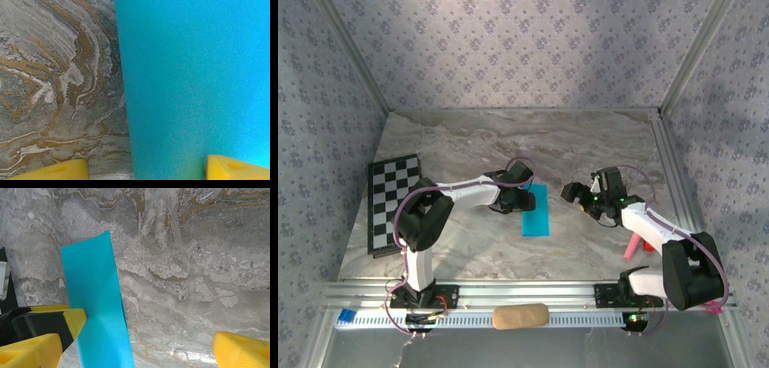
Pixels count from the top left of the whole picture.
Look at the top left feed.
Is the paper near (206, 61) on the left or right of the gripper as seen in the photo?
right
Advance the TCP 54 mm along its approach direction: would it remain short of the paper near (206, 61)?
no
